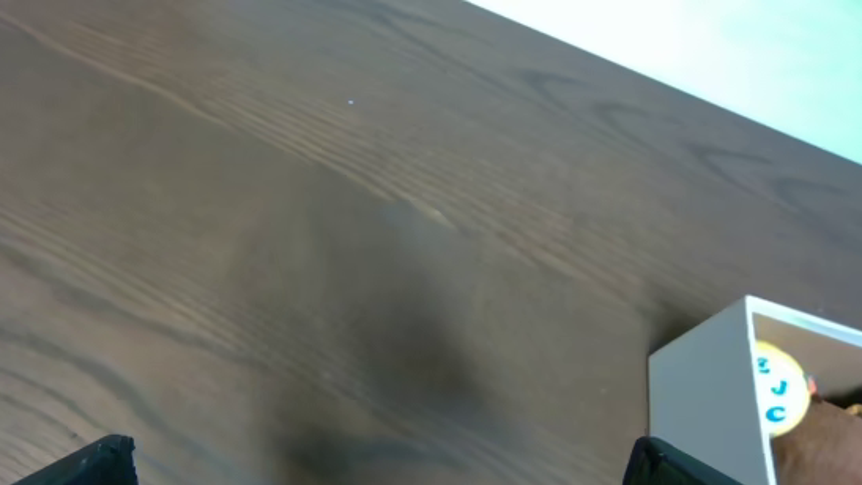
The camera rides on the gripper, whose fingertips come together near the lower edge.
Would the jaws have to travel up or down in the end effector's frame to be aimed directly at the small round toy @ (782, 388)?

Down.

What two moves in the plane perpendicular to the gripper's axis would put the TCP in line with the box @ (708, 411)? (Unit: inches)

8.2 inches to the right, 5.4 inches down.

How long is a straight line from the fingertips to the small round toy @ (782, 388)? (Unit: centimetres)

Approximately 32.6 centimetres.

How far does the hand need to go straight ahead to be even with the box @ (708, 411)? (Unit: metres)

Approximately 0.178 metres.

